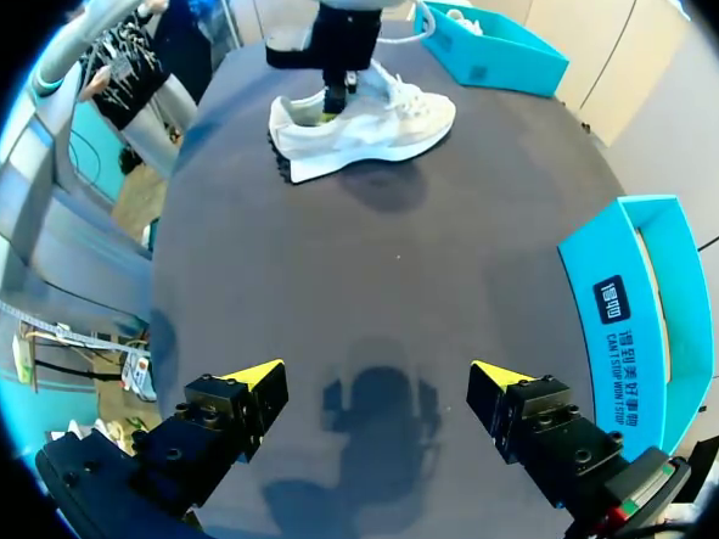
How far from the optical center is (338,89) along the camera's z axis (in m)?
0.24

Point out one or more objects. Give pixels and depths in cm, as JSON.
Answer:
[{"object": "sneaker", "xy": [374, 124], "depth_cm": 29.8}]

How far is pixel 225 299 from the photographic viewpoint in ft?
1.01

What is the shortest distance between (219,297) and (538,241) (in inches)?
17.87

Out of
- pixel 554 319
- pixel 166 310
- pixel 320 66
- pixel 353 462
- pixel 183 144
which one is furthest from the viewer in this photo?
pixel 183 144

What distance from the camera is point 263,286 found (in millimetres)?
310

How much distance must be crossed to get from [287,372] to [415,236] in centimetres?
22.9

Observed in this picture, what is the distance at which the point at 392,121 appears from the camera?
30.2 centimetres

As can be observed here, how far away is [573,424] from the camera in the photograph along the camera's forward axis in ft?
0.15

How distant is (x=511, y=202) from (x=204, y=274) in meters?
0.46

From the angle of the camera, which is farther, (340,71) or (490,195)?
(490,195)

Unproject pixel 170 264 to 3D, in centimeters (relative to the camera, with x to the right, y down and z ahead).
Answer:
(-30.6, -0.9, 33.2)

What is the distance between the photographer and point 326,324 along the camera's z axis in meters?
0.29

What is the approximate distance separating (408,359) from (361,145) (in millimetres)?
280

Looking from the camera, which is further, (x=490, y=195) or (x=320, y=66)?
(x=490, y=195)

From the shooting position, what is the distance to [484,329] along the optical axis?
27.3cm

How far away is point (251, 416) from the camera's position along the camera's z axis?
7.6 cm

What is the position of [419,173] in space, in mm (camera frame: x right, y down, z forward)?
(85, -141, 349)
